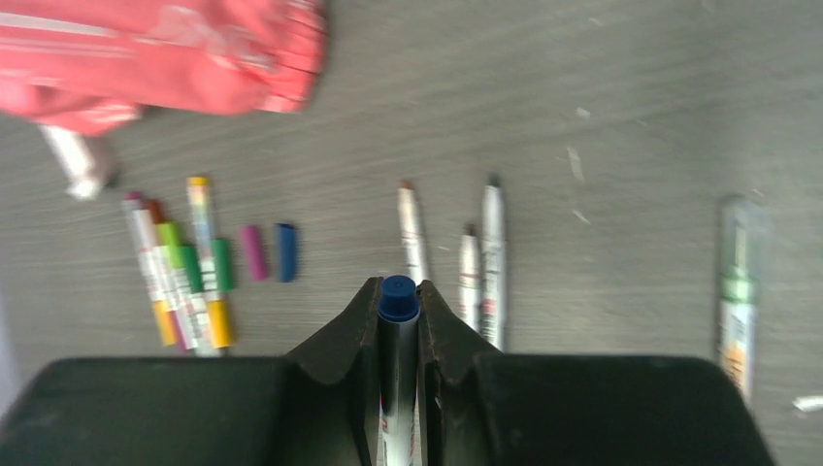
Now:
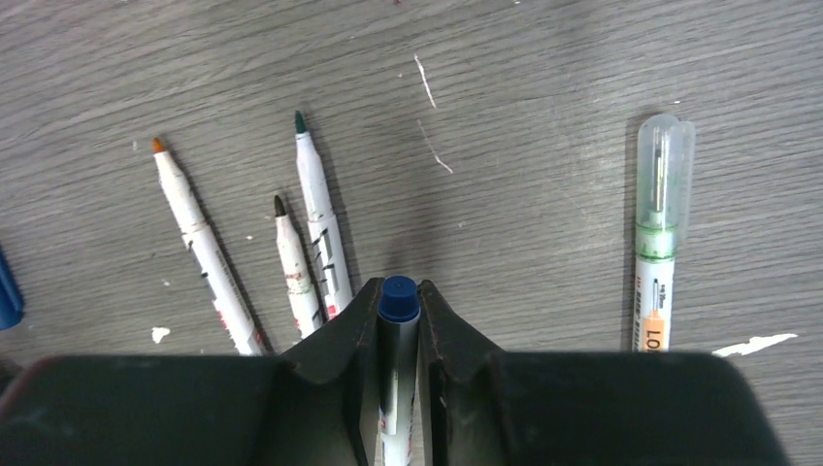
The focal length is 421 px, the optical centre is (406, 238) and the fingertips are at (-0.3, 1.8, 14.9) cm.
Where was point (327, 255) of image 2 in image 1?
[494, 264]
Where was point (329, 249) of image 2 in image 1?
[496, 262]
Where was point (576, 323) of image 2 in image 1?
[672, 349]
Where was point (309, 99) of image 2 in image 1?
[500, 167]
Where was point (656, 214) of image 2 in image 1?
[735, 267]
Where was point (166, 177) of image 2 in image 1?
[403, 202]
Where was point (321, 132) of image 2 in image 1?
[503, 187]
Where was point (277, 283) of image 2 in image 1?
[454, 281]
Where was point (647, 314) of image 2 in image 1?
[728, 345]
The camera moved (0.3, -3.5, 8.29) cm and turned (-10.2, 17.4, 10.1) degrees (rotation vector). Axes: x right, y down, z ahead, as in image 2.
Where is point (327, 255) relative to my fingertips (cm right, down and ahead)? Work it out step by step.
Same point in image 1: (494, 264)
Lens distortion: small
With the camera's turn undone = (494, 264) rotated by (10.2, -17.4, -10.1) degrees = (362, 184)
Disparity in y = 184 − 255 = -71 px
Pixels from centre = 184 − 238 = -54 px
Depth = (focal length × move down − pixels from centre × move ahead) / disparity = (421 × (-3.5) − (-54) × 8.29) / (-71) = (-1473.5 − (-447.66)) / (-71) = -1025.84 / (-71) = 14.4 cm
Right of the camera = (x − centre x) × depth / focal length = (327 − 406) × 14.4 / 421 = -2.7 cm
Down from the camera = (y − centre y) × depth / focal length = (255 − 238) × 14.4 / 421 = 0.6 cm
Offset = (right, down, depth) − fingertips = (-2.7, 0.6, 14.4) − (-0.3, 1.8, 14.9) = (-2.4, -1.2, -0.5) cm
Between the fingers? maybe
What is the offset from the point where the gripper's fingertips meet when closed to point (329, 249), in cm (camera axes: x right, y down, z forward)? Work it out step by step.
Same point in image 1: (496, 262)
Lens distortion: small
With the camera's turn undone = (496, 262) rotated by (10.2, -17.4, -10.1) degrees = (363, 182)
Disparity in y = 182 − 249 = -67 px
Pixels from centre = 182 − 238 = -56 px
Depth = (focal length × move down − pixels from centre × move ahead) / disparity = (421 × (-3.5) − (-56) × 8.29) / (-67) = (-1473.5 − (-464.24)) / (-67) = -1009.26 / (-67) = 15.1 cm
Right of the camera = (x − centre x) × depth / focal length = (329 − 406) × 15.1 / 421 = -2.8 cm
Down from the camera = (y − centre y) × depth / focal length = (249 − 238) × 15.1 / 421 = 0.4 cm
Offset = (right, down, depth) − fingertips = (-2.8, 0.4, 15.1) − (-0.3, 1.8, 14.9) = (-2.5, -1.4, 0.2) cm
Between the fingers? maybe
